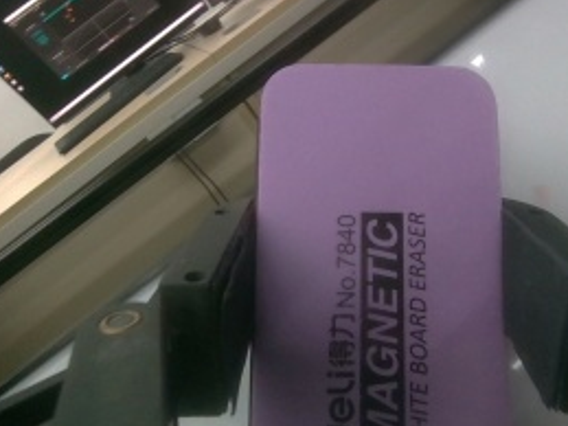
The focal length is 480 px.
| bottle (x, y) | not visible |
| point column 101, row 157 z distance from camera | 125 centimeters |
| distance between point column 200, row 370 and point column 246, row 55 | 125 centimeters |
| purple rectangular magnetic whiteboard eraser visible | yes |
